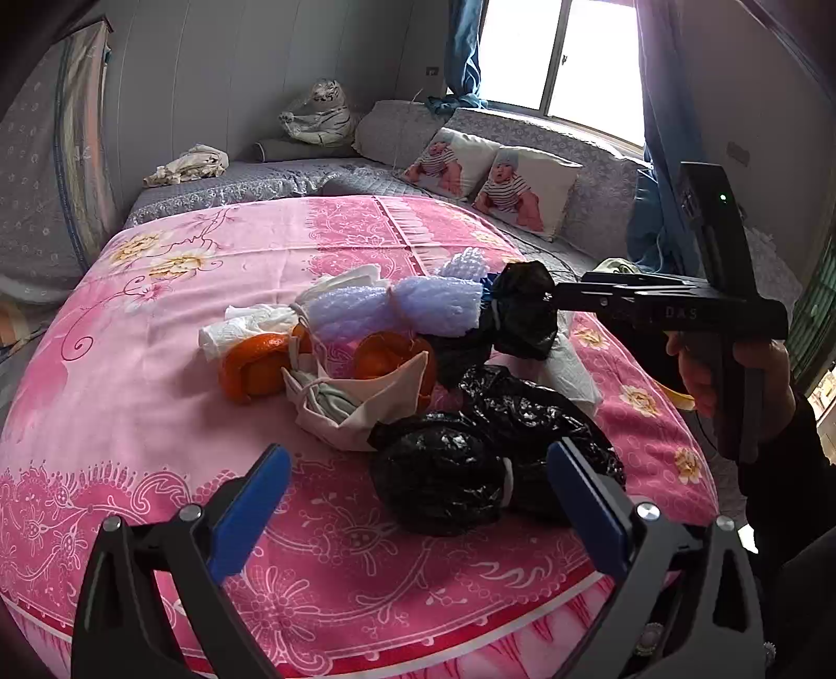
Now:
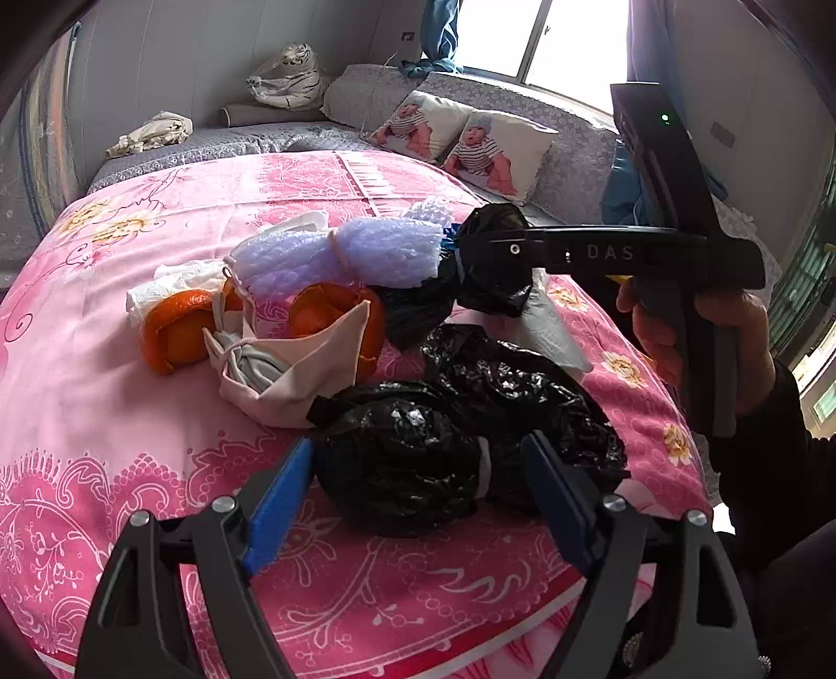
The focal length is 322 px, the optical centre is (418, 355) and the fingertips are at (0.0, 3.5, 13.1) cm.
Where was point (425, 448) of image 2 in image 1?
[467, 465]
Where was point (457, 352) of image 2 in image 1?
[488, 388]
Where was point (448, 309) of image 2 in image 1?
[487, 353]
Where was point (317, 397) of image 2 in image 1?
[376, 424]
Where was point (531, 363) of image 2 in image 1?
[547, 398]
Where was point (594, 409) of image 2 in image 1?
[599, 436]
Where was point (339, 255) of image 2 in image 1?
[397, 309]
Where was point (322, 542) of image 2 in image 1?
[386, 541]
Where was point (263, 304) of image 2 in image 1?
[327, 347]
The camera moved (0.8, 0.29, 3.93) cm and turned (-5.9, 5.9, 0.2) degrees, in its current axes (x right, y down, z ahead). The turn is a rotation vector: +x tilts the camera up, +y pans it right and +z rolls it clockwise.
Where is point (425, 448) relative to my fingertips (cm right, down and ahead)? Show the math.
In image 1: (467, 465)
Lens distortion: too large to triangulate
Depth ≈ 10.8 cm
Right of the camera = (x − centre x) × depth / focal length = (425 − 418) × 10.8 / 322 = 0.2 cm
Down from the camera = (y − centre y) × depth / focal length = (448 − 355) × 10.8 / 322 = 3.1 cm
Offset = (right, down, depth) − fingertips = (0.2, 3.1, 10.8) − (0.0, 3.5, 13.1) = (0.2, -0.4, -2.3) cm
Would closing now pinch that exact spot? yes
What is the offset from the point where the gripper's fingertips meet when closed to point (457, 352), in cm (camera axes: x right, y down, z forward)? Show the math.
In image 1: (488, 388)
Lens distortion: small
Corrected for the turn = (488, 388) rotated by (5.9, -5.9, -0.2) degrees = (454, 354)
Disparity in x = 454 − 457 = -3 px, too small to triangulate
Depth ≈ 14.4 cm
Right of the camera = (x − centre x) × depth / focal length = (457 − 418) × 14.4 / 322 = 1.7 cm
Down from the camera = (y − centre y) × depth / focal length = (352 − 355) × 14.4 / 322 = -0.1 cm
Offset = (right, down, depth) − fingertips = (1.7, -0.1, 14.4) − (0.0, 3.5, 13.1) = (1.7, -3.6, 1.3) cm
Would closing now pinch that exact spot? no
